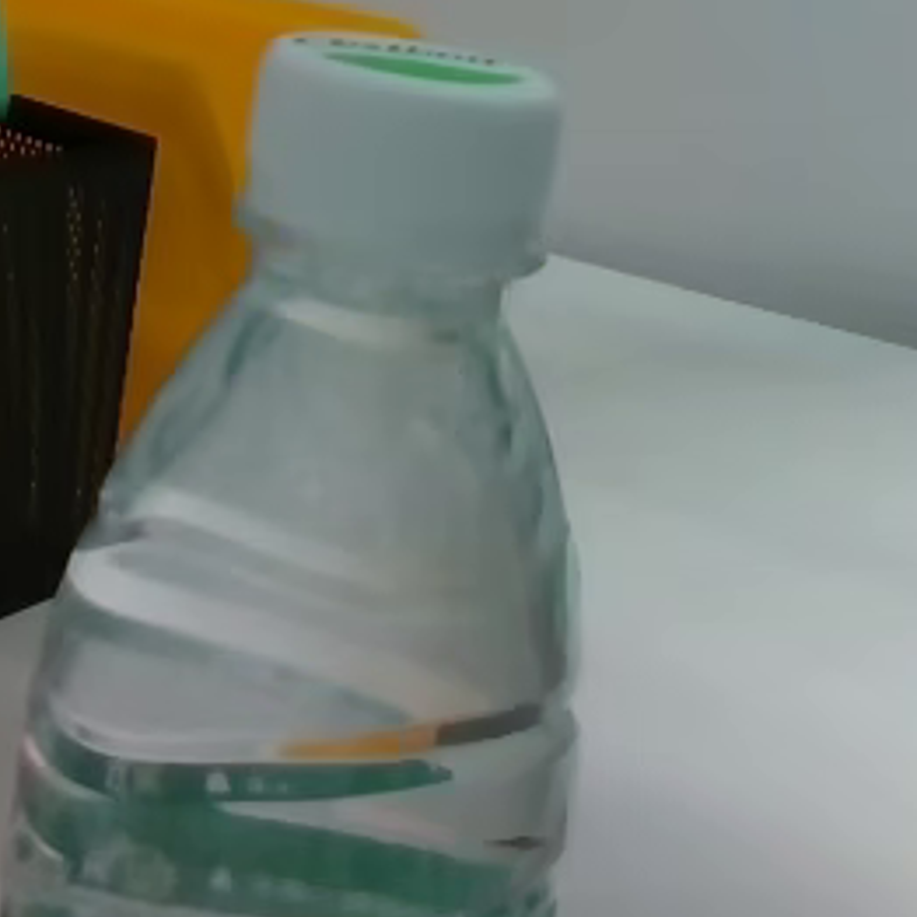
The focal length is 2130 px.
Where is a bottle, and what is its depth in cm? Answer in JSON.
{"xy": [295, 764], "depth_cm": 20.4}
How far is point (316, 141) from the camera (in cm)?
21.0
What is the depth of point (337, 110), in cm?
20.8
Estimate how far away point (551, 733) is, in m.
0.219
